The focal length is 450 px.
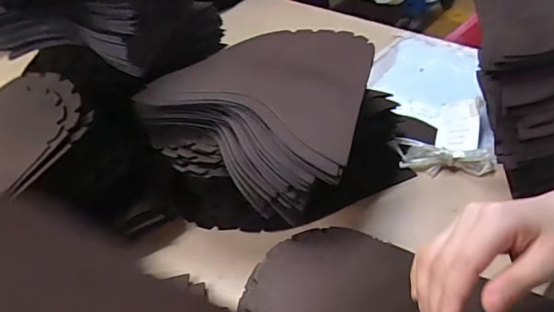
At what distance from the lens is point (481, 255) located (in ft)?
0.913

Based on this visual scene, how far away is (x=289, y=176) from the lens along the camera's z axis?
42.0 cm

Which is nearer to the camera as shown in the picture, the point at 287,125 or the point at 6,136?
the point at 287,125

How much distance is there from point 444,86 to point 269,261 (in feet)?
1.412

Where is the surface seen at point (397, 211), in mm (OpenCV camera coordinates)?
(147, 68, 549)

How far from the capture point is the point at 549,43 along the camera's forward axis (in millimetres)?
468

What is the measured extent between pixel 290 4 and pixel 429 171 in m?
0.608

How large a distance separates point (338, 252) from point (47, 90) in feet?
1.223

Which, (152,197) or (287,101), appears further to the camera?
(152,197)

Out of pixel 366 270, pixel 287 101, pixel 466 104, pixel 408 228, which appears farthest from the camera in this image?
pixel 466 104

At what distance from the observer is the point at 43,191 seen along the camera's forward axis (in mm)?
478

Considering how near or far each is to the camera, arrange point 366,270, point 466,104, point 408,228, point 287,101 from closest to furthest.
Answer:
point 366,270 → point 287,101 → point 408,228 → point 466,104

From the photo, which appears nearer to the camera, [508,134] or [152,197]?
[508,134]

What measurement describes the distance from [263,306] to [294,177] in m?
0.118

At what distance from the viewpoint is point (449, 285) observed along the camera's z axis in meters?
0.281

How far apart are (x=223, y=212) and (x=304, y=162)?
0.164 metres

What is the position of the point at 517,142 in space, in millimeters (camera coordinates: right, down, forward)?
(255, -14, 474)

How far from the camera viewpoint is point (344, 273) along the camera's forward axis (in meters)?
0.403

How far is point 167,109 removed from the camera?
50.3 cm

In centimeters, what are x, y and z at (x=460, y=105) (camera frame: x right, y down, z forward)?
(26.4, -7.2, 64.3)

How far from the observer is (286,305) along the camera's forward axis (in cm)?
39.5

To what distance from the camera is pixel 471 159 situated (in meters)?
0.560

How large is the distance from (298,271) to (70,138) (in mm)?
273
